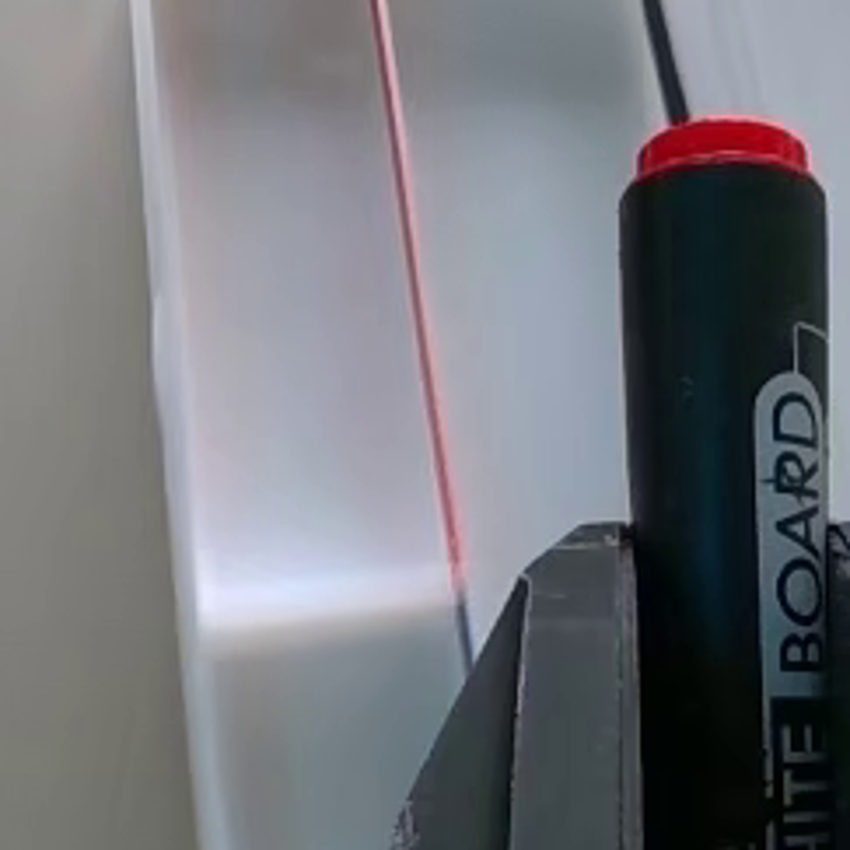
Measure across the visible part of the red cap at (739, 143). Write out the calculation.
Actual size ~ 1.3 cm
Edges: (644, 148), (801, 141)
Apparent size = sqrt((801 - 644)**2 + (148 - 141)**2) = 157 px
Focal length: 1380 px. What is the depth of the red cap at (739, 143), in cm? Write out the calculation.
Distance = focal length * actual size / apparent size = 1380 * 1.3 / 157 = 11.4 cm
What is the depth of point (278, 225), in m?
0.222
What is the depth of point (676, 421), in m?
0.110
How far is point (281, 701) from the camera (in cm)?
19.7
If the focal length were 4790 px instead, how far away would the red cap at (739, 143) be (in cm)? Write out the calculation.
Distance = focal length * actual size / apparent size = 4790 * 1.3 / 157 = 39.7 cm
